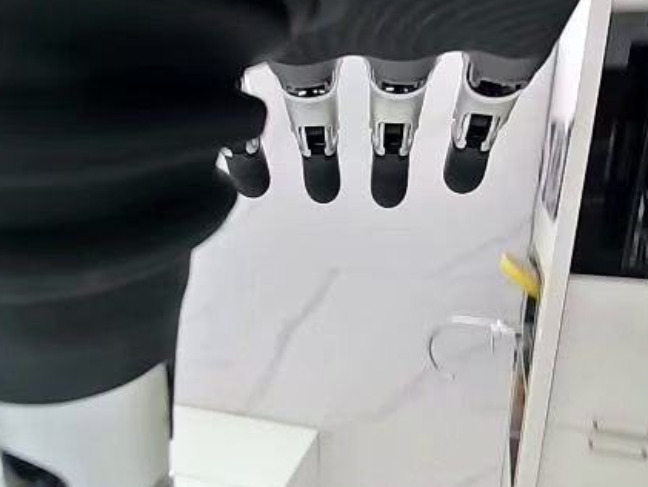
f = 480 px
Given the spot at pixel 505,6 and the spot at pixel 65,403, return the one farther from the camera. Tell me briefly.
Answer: The spot at pixel 505,6 is deeper.
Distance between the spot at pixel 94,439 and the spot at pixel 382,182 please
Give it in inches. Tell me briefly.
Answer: About 5.7 inches apart.
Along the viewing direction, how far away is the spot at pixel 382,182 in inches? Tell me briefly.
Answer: About 7.6 inches.
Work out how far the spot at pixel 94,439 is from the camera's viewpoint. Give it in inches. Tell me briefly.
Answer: Close to 2.7 inches.
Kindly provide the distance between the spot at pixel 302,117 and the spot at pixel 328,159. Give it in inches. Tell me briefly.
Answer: approx 1.1 inches
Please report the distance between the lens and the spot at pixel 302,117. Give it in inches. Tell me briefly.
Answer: The spot at pixel 302,117 sits about 7.1 inches away.
